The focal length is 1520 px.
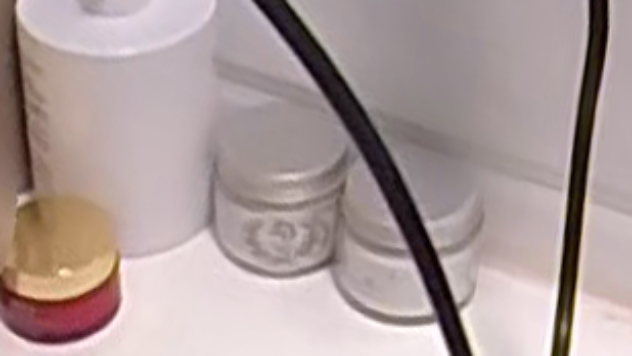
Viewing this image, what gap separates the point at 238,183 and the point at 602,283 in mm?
162

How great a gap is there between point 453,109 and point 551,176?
0.052m

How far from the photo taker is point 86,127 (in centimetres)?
65.5

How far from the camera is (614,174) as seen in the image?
2.044ft

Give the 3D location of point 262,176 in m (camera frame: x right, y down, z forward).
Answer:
(-0.023, 0.000, 0.659)

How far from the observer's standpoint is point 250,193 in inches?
26.07

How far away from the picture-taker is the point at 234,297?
0.672 m

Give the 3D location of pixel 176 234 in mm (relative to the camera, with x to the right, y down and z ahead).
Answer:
(-62, 25, 684)

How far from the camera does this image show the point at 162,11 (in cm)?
63.4

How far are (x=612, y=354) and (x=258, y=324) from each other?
154 mm

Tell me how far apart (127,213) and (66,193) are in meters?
0.029

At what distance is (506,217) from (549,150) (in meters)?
0.048

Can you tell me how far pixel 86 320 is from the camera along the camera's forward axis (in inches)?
24.97

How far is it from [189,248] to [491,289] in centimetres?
13.6

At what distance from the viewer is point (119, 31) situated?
64.3cm

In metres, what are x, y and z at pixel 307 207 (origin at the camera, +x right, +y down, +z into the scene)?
(-0.004, 0.013, 0.657)

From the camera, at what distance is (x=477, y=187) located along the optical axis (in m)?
0.676

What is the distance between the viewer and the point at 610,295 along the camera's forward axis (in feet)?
2.151
